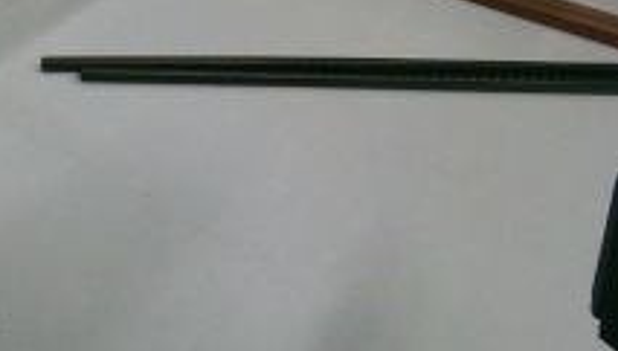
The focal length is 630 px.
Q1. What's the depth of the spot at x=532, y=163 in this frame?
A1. ~220mm

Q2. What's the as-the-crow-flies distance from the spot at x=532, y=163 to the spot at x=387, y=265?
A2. ~72mm

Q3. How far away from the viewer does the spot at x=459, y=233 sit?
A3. ~193mm

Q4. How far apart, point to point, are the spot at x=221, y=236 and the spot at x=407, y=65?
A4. ~101mm

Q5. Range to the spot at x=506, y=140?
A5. ~224mm

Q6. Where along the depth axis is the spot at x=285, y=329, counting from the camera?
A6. ~160mm

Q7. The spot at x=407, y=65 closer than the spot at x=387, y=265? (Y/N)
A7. N

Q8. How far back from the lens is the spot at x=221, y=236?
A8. ~172mm

